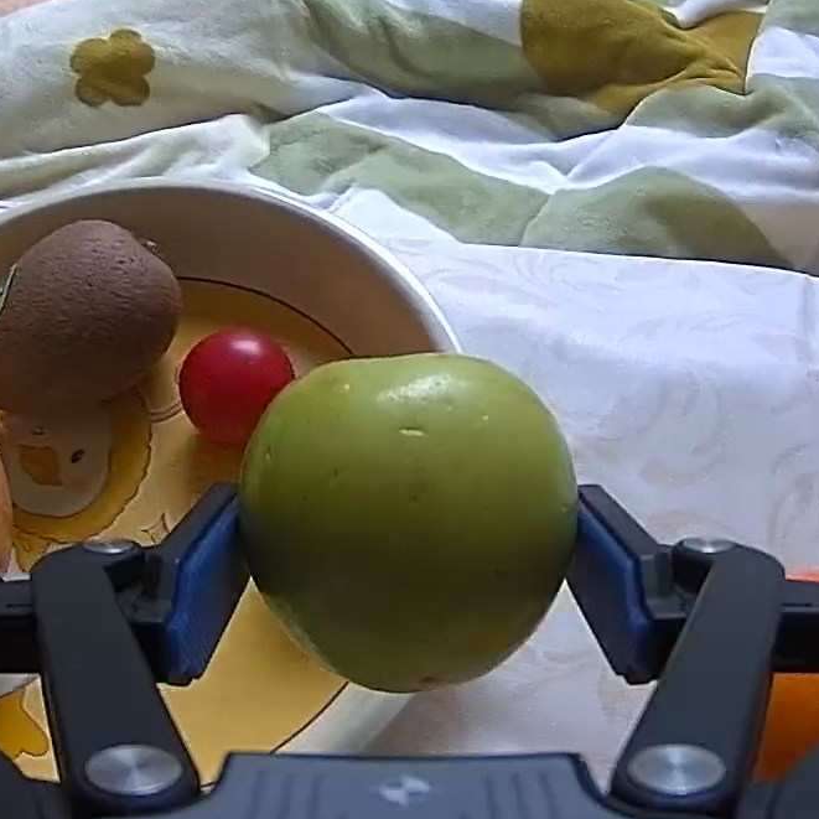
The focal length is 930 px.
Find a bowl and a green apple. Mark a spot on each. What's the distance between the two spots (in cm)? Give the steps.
Bowl: pixel (254, 257), depth ≈ 26.4 cm
Green apple: pixel (405, 492), depth ≈ 11.1 cm
Offset across the image ≈ 5.4 cm
Depth offset = 26.4 − 11.1 = 15.3 cm
Total distance = √(offset across the image² + depth offset²) = √(5.4² + 15.3²) = 16.2 cm
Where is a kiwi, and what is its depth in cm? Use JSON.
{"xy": [89, 301], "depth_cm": 22.8}
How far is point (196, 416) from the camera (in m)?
0.23
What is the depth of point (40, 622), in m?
0.08
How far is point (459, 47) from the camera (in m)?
0.61
